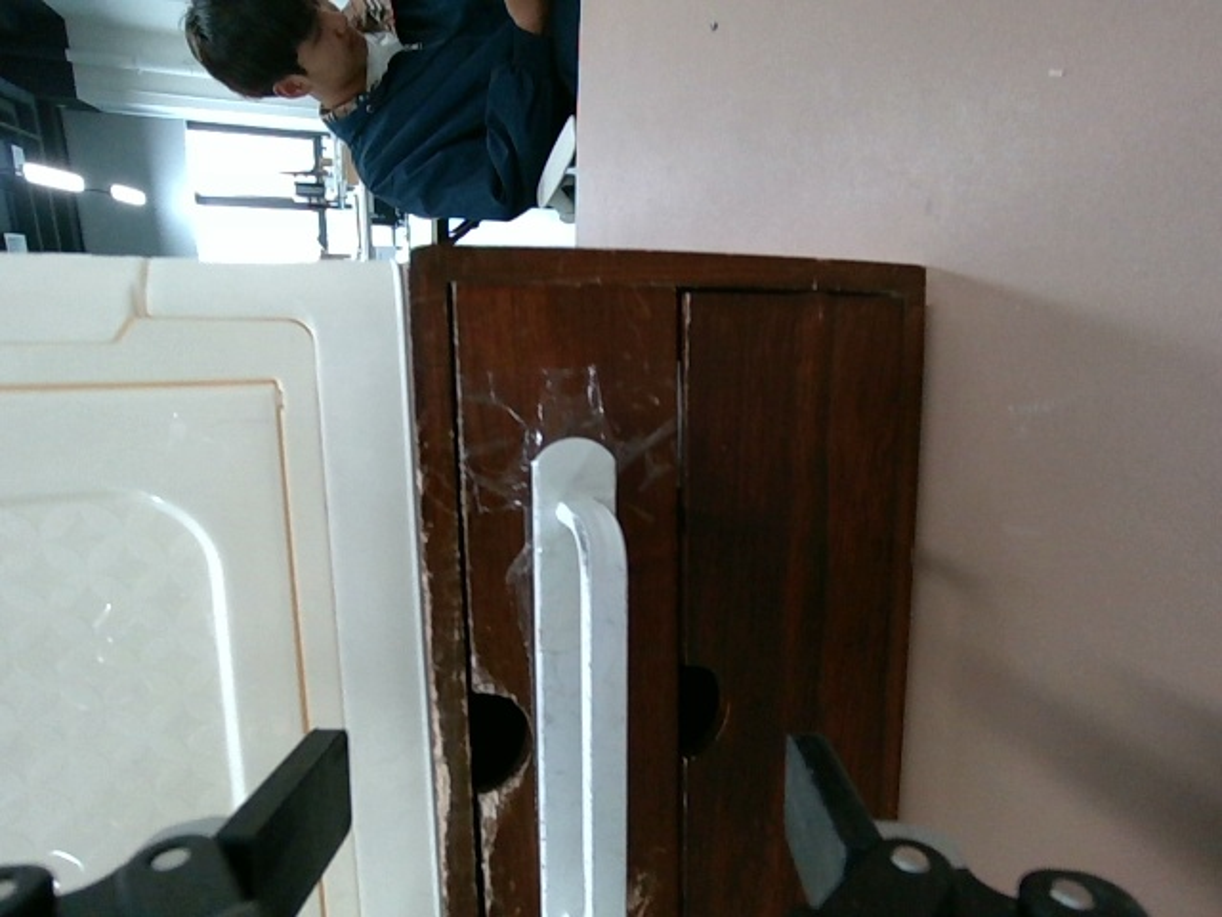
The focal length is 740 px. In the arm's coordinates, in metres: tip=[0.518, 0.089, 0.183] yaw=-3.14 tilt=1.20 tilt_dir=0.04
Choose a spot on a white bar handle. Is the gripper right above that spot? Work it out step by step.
White bar handle: pixel (579, 612)
Going straight down, the gripper lands at: (1146, 582)
Gap right in the image ≈ -0.089 m
Gap up in the image ≈ -0.017 m
Image right, in the arm's axes = (cos(yaw), sin(yaw)) = (cos(-3.14), sin(-3.14)) = (-1.000, -0.002)
Image up, in the arm's axes = (-sin(yaw), cos(yaw)) = (0.002, -1.000)
Move = gap right · image right + gap up · image up = -0.089 · (-1.000, -0.002) + (-0.017) · (0.002, -1.000) = (0.089, 0.017) m
New position = tip + move = (0.518, 0.089) + (0.089, 0.017) = (0.607, 0.106) m
Length of the move = √(0.089² + 0.017²) = 0.091 m
Lined up (within 0.02 m)? 0.091 ≥ 0.02, so no
